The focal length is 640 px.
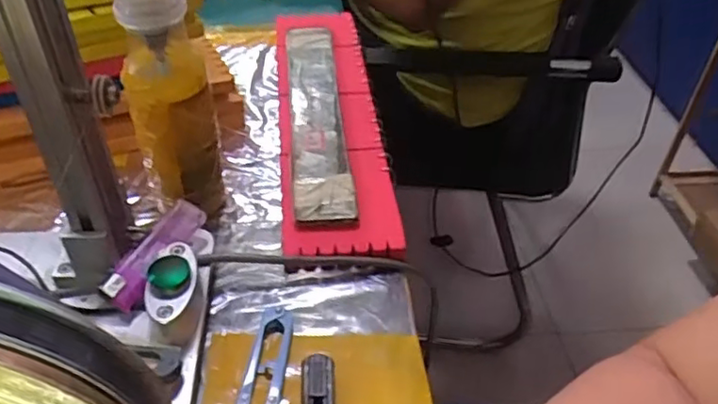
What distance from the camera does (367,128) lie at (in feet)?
1.732

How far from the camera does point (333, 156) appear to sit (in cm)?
48.2

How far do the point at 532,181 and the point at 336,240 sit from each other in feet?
3.221

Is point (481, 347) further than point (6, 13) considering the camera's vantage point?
Yes

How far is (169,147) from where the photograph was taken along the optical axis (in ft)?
1.358

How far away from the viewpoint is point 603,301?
55.84 inches

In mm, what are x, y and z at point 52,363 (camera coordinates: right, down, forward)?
(-70, 37, 142)

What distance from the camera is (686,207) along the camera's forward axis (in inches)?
68.28

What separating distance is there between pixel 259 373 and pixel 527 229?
1.166m

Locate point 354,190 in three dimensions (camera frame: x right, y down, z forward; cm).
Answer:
(-0.3, -0.8, 44.9)

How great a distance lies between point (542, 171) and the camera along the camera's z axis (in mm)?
1307

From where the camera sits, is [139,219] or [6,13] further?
[139,219]

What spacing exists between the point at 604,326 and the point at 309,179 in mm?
1108

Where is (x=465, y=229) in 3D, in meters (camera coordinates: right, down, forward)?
(0.203, 0.052, 1.232)

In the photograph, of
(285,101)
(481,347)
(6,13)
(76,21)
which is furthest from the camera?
(481,347)

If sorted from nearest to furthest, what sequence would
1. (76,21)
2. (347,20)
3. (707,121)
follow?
(76,21)
(347,20)
(707,121)

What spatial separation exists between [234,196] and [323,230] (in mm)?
90

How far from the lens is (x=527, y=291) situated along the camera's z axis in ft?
4.411

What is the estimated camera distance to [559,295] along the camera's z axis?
139.8 cm

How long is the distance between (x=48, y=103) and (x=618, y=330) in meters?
1.324

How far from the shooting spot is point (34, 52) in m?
0.284

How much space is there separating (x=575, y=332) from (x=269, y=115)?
1.013m

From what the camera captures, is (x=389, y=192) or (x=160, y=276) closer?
(x=160, y=276)
